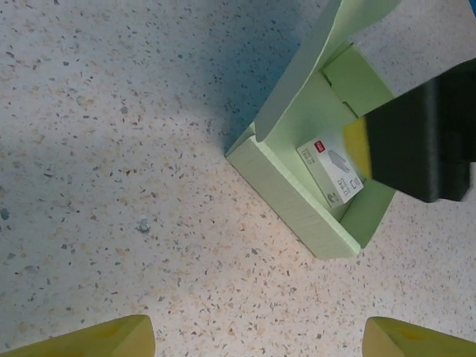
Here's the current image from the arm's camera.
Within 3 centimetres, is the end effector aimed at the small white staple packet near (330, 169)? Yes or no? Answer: no
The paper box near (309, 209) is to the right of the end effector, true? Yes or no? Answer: yes
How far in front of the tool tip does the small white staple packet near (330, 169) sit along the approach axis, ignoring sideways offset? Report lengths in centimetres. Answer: roughly 17.7 centimetres
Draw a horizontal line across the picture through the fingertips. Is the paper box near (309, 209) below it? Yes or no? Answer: no
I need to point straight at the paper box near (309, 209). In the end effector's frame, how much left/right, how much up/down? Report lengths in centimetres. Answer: 3.1 centimetres to the right, then 2.3 centimetres down
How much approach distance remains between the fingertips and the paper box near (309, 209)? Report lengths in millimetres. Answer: roughly 120 millimetres
